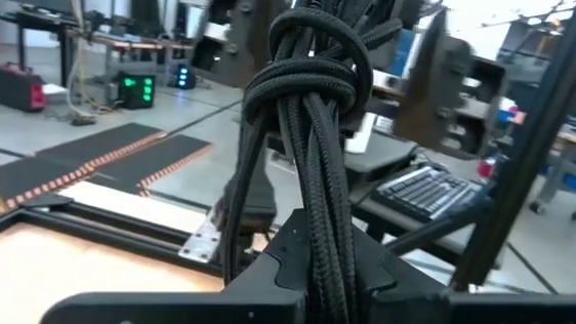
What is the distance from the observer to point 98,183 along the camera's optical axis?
2356mm

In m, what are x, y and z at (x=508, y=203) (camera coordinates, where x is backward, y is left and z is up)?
(-0.439, -0.291, -0.055)

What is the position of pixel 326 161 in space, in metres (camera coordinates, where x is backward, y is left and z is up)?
(-0.084, -0.010, 0.000)

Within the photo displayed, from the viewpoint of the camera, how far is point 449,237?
0.693 meters

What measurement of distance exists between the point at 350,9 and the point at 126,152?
327.2cm

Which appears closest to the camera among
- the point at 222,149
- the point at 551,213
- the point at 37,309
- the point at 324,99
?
the point at 324,99

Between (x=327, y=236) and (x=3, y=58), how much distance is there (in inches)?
219.63

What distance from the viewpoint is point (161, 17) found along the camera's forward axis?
5002mm

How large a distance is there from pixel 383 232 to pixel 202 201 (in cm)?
189.1

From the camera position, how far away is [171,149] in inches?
131.06

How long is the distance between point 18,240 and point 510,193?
0.714 metres

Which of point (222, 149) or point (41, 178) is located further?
point (222, 149)

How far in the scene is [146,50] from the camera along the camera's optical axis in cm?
491.5

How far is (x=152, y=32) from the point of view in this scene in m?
4.977

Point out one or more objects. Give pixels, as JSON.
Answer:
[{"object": "black cable", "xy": [304, 136]}]

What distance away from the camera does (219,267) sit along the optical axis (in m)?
0.520

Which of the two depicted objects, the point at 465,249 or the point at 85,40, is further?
the point at 85,40

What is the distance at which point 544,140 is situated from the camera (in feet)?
1.343
